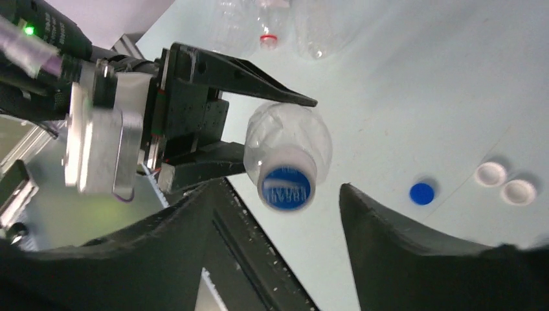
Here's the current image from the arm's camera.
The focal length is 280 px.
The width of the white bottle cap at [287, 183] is 2.8 cm.
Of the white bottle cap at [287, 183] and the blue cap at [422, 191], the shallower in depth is the white bottle cap.
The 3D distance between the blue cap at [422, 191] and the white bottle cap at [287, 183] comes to 30.7 cm.
